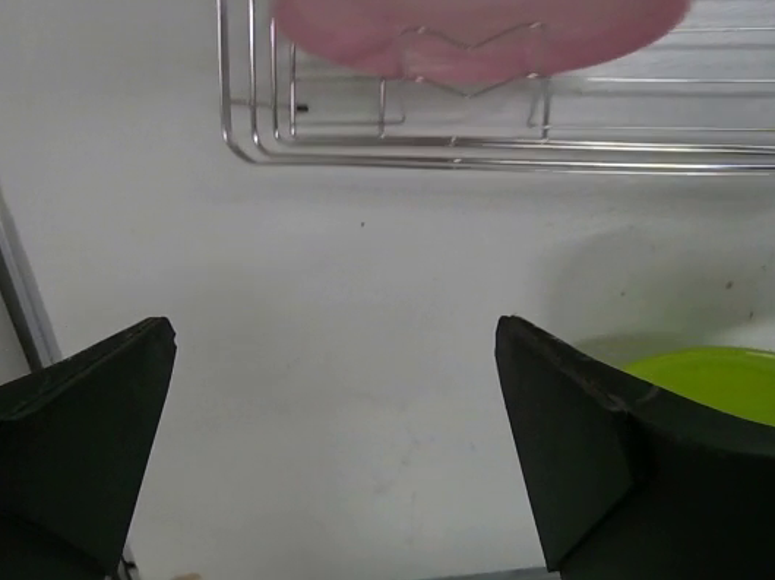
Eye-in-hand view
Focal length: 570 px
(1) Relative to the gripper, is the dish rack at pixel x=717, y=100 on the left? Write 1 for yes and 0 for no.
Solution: 0
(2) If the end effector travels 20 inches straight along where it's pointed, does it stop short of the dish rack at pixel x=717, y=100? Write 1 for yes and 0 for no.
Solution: 0
